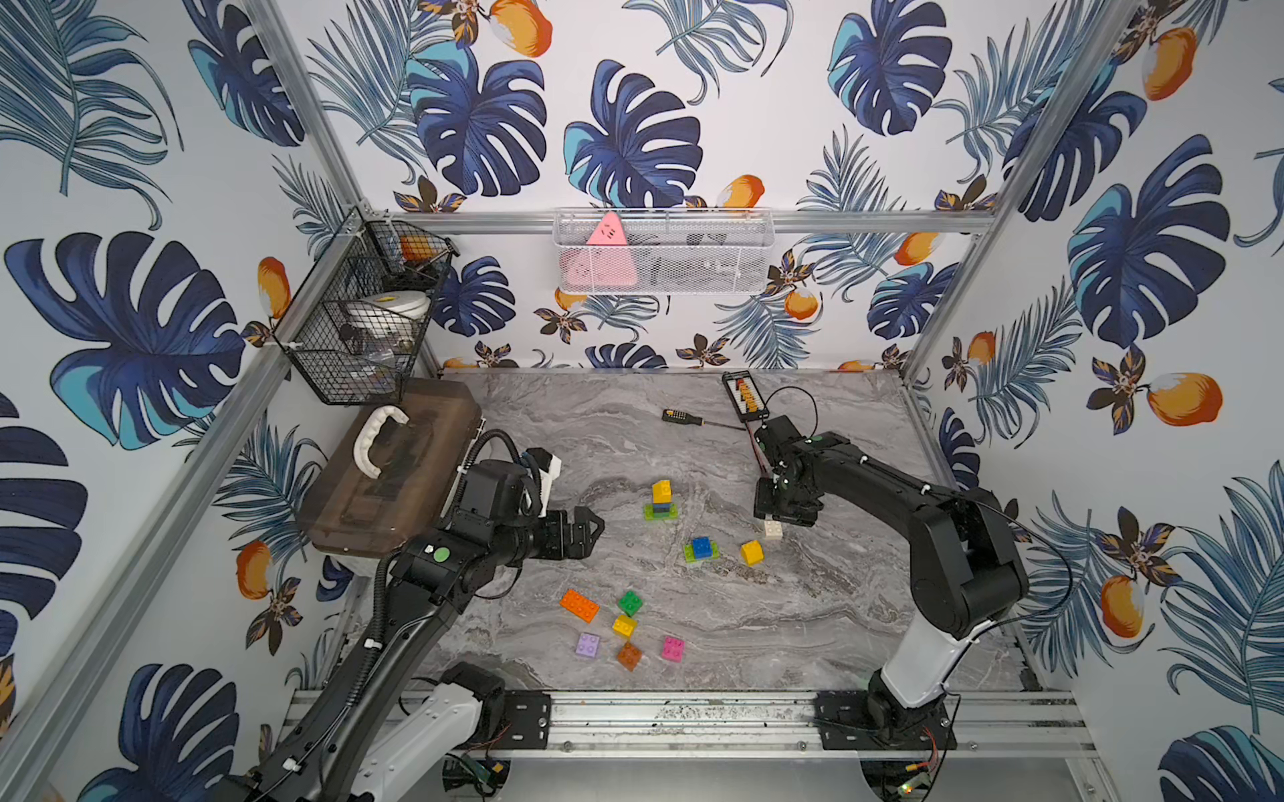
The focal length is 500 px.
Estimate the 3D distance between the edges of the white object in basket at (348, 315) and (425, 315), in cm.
11.7
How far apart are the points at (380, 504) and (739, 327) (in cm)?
82.3
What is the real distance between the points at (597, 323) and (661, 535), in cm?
51.6
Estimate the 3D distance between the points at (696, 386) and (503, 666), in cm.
72.0
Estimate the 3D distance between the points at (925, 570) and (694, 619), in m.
0.449
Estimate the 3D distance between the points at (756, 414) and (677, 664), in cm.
56.0
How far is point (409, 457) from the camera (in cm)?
85.5
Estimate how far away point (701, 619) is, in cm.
86.0
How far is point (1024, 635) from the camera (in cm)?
89.2
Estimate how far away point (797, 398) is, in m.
1.186
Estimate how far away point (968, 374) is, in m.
1.054
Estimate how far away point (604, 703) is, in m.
0.788
